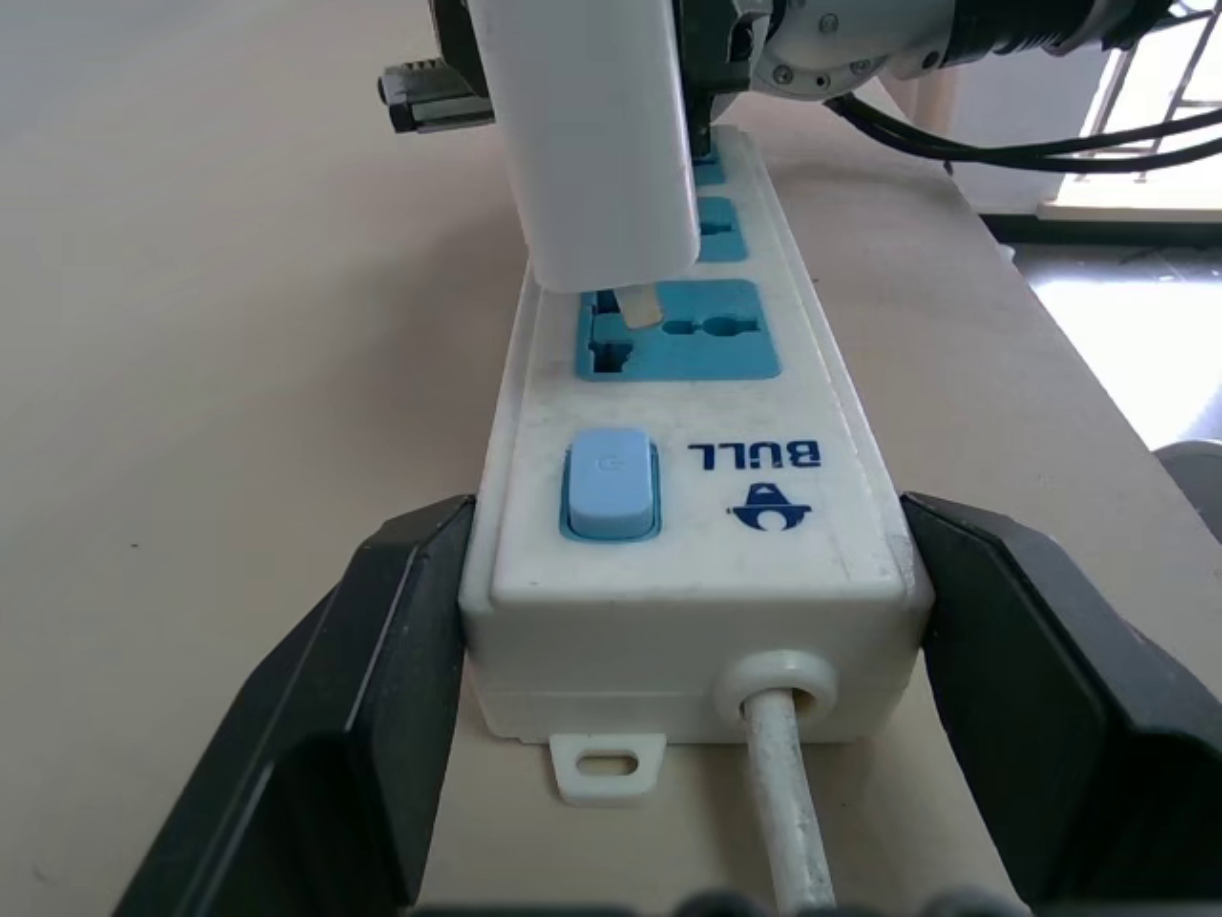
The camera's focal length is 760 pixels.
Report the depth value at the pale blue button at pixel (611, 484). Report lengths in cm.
9.8 cm, roughly.
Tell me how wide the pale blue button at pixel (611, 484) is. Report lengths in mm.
roughly 12 mm
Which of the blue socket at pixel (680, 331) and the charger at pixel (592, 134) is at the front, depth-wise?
The charger, I think.
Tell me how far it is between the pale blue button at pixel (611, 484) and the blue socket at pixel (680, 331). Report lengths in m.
approx 0.049 m
